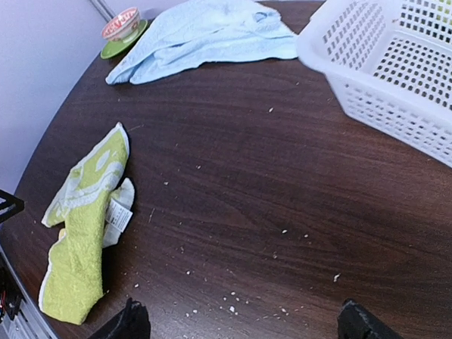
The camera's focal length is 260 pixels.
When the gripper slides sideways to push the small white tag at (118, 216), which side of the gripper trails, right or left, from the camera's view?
right
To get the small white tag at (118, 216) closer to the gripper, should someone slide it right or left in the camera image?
right
